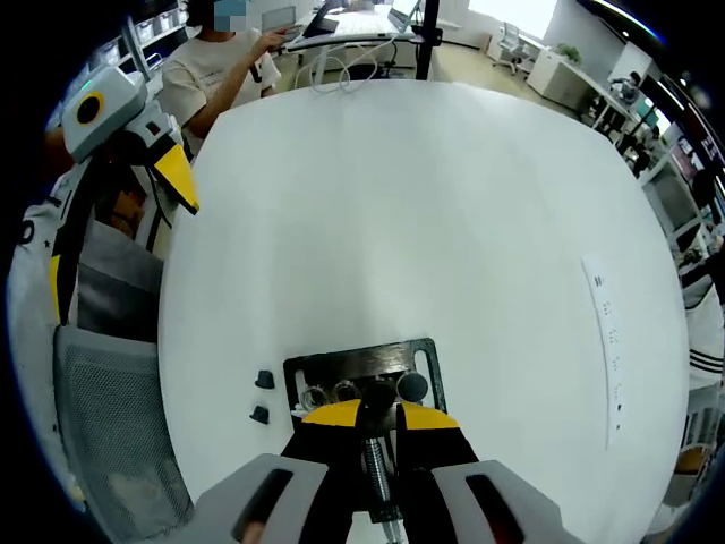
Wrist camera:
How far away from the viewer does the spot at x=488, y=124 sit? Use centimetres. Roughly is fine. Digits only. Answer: 33
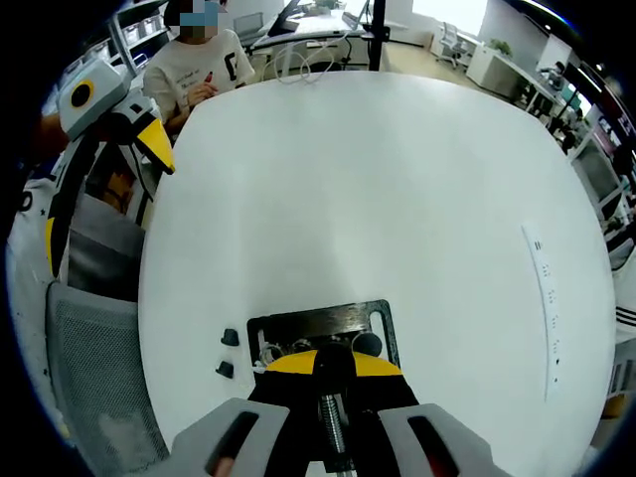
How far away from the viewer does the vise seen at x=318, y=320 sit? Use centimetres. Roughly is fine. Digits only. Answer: 15
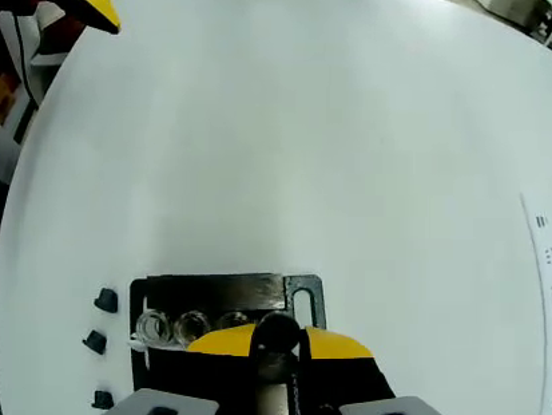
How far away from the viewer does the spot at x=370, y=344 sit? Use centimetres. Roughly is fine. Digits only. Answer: 18
